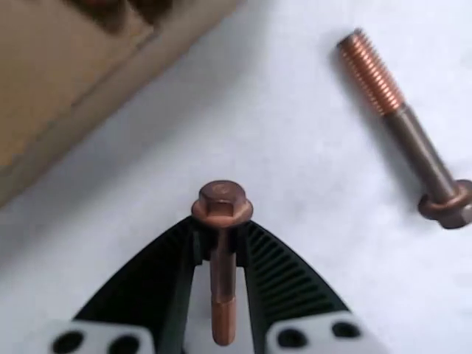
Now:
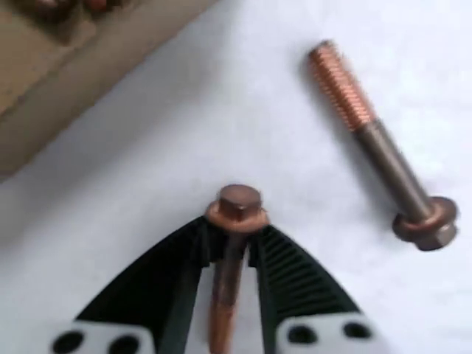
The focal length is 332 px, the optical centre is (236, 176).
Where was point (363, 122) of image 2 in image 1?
[392, 107]
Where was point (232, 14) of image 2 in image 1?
[269, 10]
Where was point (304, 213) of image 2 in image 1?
[334, 196]
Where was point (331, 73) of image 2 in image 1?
[361, 60]
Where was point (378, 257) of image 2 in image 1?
[404, 238]
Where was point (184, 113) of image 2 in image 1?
[223, 103]
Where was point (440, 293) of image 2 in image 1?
[463, 272]
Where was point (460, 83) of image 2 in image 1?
out of view
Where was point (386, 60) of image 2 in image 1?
[411, 50]
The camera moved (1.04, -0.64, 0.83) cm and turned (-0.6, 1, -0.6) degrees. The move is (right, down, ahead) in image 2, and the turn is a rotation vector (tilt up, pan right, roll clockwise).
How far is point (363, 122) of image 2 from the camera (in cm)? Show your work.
Same point in image 1: (392, 107)
Lens distortion: small
With the camera's turn undone = (392, 107) rotated by (0.6, -1, 0.6) degrees = (386, 106)
Parallax in x = 386 − 363 = 23 px
Pixels from centre = 386 − 236 = 150 px
Depth = (focal length × move right − pixels from centre × move ahead) / parallax = (332 × 1.04 − 150 × 0.83) / 23 = (345.28 − 124.5) / 23 = 220.78 / 23 = 9.6 cm
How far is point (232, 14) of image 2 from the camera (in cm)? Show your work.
Same point in image 1: (269, 10)
Lens distortion: small
With the camera's turn undone = (269, 10) rotated by (0.6, -1, 0.6) degrees = (265, 6)
Parallax in x = 265 − 232 = 33 px
Pixels from centre = 265 − 236 = 29 px
Depth = (focal length × move right − pixels from centre × move ahead) / parallax = (332 × 1.04 − 29 × 0.83) / 33 = (345.28 − 24.07) / 33 = 321.21 / 33 = 9.7 cm
